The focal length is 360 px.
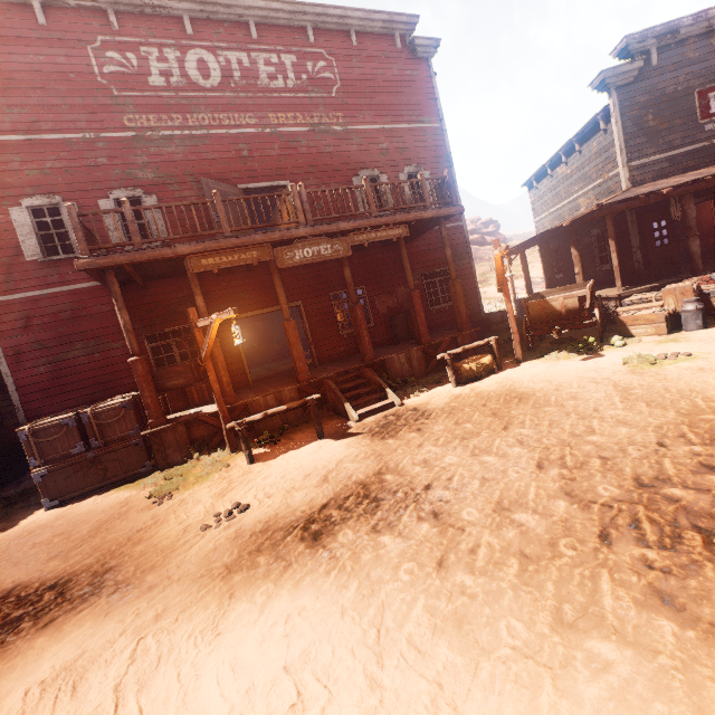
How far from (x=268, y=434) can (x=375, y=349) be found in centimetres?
570

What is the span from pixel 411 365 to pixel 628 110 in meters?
11.6

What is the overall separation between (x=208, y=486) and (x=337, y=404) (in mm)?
3515

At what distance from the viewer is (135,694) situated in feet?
8.82

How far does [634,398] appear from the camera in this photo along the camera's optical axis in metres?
5.72

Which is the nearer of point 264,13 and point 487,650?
point 487,650

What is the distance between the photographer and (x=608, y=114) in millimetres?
12461

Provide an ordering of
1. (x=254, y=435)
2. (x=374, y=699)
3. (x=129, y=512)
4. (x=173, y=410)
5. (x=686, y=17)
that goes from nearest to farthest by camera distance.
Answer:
(x=374, y=699) < (x=129, y=512) < (x=254, y=435) < (x=173, y=410) < (x=686, y=17)

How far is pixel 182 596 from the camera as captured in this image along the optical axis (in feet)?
12.1

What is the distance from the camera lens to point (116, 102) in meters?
10.2

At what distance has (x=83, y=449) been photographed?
25.7ft

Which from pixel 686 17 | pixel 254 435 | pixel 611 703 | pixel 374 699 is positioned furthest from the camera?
pixel 686 17

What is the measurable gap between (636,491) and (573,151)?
16.4m

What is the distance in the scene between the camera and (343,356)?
13023 mm

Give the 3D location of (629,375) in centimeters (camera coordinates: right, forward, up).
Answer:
(512, 673, -35)

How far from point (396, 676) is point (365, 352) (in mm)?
8285

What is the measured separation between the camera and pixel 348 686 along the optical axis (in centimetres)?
236

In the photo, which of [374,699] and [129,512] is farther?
[129,512]

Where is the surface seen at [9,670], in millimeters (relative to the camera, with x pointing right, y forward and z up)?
(-3190, 3277, -2873)

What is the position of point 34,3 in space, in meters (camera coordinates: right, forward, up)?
(-8.54, 9.44, 9.33)

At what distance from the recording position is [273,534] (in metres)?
4.43

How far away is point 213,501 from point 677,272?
52.4 ft

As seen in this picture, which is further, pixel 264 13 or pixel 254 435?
pixel 264 13
